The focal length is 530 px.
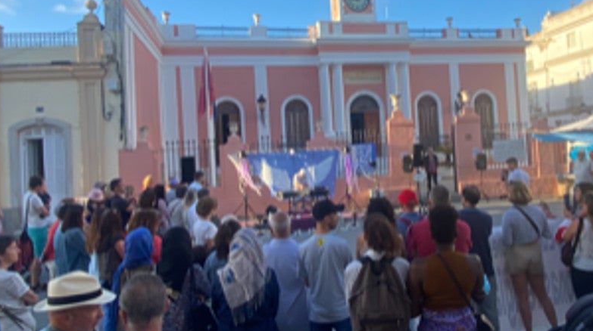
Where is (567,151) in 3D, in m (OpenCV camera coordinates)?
(8.74, -0.45, 17.89)

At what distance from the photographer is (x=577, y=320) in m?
3.44

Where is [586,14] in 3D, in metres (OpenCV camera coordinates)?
(16.95, -8.87, 32.55)

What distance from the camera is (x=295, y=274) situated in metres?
3.76

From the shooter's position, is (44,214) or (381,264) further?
(44,214)

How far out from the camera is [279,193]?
40.8 feet

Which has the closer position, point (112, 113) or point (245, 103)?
point (112, 113)

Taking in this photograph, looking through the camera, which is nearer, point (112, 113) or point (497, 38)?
point (112, 113)

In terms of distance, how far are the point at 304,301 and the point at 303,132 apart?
19032 mm

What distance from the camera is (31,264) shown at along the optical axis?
22.2 feet

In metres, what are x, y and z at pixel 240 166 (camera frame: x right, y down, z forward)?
(-1.44, 0.03, 13.43)

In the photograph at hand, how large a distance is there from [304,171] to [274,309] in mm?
9555

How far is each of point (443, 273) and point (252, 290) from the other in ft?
3.64

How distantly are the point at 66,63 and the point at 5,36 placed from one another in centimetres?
174

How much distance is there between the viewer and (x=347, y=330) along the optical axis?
3773mm

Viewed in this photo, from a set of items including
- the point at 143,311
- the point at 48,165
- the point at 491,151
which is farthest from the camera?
the point at 491,151

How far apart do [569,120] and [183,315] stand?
3418 cm

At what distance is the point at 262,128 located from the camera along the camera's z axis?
2210 cm

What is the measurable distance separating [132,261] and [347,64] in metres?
19.8

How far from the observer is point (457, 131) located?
16.8m

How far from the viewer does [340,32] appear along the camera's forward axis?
22406 mm

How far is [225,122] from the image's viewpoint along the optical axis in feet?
72.7

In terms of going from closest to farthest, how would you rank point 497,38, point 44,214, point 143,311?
point 143,311 < point 44,214 < point 497,38
